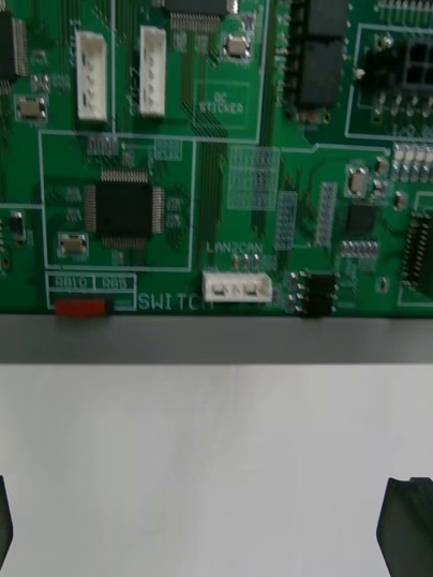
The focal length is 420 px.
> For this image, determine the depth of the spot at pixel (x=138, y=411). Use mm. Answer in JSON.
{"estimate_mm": 235}
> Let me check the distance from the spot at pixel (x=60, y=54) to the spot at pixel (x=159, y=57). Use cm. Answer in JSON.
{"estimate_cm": 1.6}
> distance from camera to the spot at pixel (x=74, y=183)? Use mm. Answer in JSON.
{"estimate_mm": 72}
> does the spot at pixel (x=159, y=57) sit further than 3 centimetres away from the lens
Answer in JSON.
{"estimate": true}
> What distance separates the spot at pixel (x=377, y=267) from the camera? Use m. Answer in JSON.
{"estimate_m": 0.084}
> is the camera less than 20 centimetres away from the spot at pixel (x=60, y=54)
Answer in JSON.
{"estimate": true}
